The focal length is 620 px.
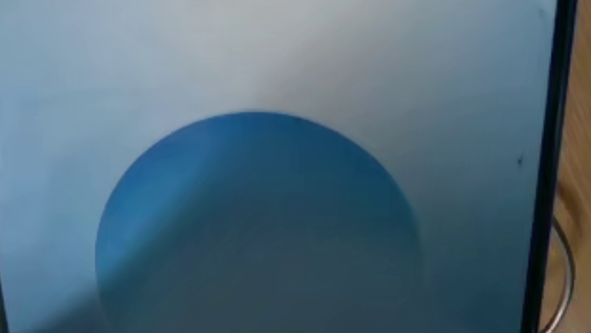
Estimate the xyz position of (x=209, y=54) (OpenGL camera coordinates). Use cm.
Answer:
(-1.0, 1.3, -7.4)

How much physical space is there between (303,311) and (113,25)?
4.4cm

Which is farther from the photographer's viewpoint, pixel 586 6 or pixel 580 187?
pixel 580 187

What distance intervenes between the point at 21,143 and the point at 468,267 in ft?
0.195

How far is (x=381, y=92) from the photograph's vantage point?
2.93 inches

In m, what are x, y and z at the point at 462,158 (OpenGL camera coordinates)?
(0.020, 0.001, -0.076)

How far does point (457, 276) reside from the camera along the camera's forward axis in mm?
81

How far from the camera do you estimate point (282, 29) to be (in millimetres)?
73

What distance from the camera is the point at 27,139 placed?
0.254 feet

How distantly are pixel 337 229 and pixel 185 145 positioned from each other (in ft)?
0.073

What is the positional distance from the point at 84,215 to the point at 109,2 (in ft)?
0.090

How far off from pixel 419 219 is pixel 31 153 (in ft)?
0.165

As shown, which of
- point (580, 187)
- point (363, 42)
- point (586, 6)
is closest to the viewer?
point (363, 42)

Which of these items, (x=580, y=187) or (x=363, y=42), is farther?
(x=580, y=187)

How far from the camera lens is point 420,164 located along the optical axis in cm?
7.7

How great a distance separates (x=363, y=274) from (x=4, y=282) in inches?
1.92

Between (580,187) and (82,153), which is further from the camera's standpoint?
(580,187)

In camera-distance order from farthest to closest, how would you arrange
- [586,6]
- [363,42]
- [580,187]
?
[580,187] > [586,6] > [363,42]

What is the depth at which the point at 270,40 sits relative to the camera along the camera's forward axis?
0.241 feet

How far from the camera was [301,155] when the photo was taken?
0.255 ft

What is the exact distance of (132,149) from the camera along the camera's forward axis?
0.256 feet

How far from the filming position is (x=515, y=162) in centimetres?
7.6

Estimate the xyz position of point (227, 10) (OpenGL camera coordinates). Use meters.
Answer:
(-0.008, 0.018, -0.073)
